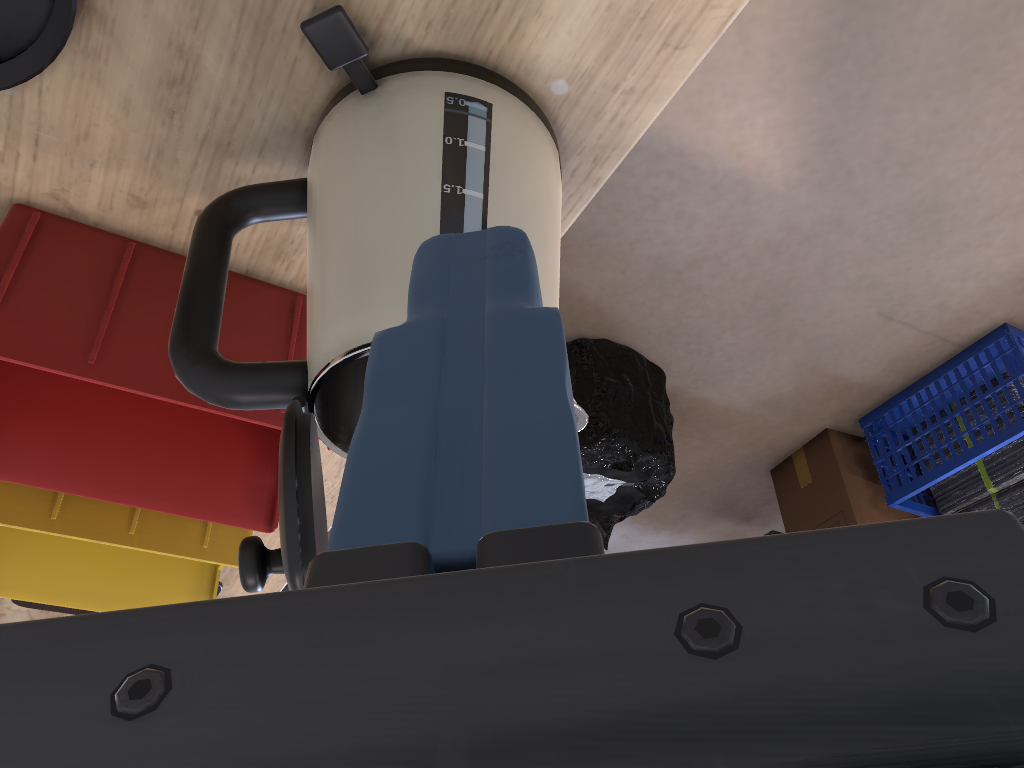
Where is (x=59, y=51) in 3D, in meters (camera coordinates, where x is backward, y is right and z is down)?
(-0.439, -0.239, -0.175)

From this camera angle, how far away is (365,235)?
1.333 ft

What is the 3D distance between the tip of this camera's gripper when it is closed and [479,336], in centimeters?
3.7

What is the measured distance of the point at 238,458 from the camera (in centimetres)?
67.8

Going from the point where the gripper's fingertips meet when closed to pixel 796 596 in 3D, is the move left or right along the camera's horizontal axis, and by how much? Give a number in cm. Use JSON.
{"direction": "right", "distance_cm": 2.6}

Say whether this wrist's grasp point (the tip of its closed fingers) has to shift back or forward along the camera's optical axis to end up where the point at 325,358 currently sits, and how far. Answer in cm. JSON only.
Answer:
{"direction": "forward", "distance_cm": 23.5}

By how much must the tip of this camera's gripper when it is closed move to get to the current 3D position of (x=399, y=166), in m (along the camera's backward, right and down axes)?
(-0.271, -0.052, -0.095)

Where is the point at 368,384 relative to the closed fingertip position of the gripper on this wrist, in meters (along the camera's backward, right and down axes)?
(0.042, -0.014, 0.016)

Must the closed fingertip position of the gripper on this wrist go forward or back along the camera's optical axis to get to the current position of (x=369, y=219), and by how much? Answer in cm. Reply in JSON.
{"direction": "forward", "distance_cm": 25.8}

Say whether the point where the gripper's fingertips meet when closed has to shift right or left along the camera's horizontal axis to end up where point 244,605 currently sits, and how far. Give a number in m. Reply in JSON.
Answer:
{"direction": "left", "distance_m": 0.017}

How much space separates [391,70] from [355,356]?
0.611ft

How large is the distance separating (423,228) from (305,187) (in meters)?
0.128

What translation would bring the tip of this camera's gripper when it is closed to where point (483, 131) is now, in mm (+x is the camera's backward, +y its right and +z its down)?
(-291, -10, -119)

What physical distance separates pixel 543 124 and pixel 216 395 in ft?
0.799

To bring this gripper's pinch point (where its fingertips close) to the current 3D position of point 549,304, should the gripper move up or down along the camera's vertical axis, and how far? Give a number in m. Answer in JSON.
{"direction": "up", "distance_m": 0.026}

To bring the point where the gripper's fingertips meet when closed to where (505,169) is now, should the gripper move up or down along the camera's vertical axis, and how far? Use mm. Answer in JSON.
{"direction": "up", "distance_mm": 98}

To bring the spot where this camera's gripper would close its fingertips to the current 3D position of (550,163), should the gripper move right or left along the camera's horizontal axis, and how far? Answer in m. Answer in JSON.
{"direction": "right", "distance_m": 0.027}

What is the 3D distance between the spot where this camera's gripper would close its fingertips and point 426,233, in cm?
25.6

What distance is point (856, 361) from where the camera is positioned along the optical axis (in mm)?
2150

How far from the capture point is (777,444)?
96.77 inches
